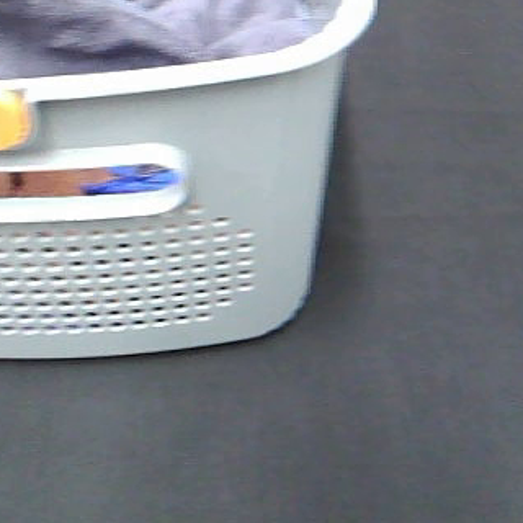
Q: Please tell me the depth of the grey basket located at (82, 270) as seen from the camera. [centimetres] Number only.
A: 34.4
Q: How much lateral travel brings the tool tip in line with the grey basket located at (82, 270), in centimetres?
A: left 7.8
